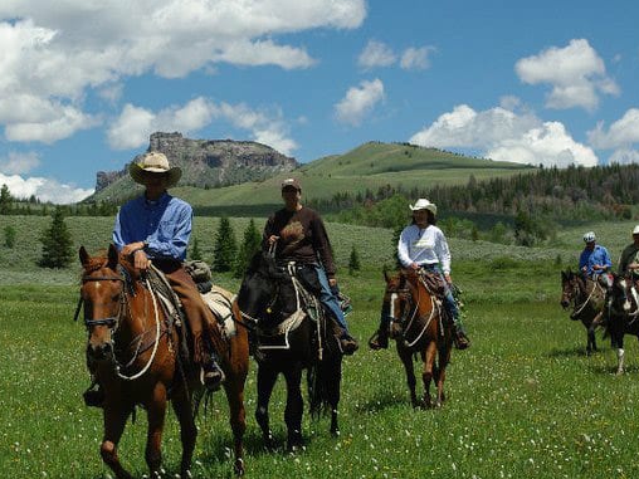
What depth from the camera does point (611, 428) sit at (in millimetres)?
11467

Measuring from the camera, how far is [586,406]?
43.8 ft

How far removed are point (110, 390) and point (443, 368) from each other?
786 cm

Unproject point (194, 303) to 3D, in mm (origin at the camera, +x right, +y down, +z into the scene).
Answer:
(-1436, 739, 9192)

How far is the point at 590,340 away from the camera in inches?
909

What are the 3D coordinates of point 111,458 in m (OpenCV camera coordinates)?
(-2.10, 2.21, 8.04)

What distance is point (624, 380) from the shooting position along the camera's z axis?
1688cm

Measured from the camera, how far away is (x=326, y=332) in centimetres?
1174

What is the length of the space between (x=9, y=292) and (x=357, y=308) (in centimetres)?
2624

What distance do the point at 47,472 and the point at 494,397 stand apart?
8.01 m

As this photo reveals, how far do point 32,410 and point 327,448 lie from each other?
5.95 m

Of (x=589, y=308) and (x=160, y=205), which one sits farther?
(x=589, y=308)

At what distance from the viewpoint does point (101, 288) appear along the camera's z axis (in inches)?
299

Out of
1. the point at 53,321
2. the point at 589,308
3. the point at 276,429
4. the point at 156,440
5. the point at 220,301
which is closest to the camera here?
the point at 156,440

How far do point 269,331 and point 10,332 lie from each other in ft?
68.4

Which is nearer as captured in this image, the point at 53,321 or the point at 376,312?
the point at 53,321

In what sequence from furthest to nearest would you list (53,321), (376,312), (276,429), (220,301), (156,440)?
1. (376,312)
2. (53,321)
3. (276,429)
4. (220,301)
5. (156,440)

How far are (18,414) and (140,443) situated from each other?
3.38 metres

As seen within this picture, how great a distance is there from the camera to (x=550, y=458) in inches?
381

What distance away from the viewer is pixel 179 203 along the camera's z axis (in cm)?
942

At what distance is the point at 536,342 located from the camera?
25571mm

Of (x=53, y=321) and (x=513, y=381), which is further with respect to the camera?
(x=53, y=321)

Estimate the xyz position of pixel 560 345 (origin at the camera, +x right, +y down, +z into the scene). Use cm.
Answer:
(761, 334, 2493)
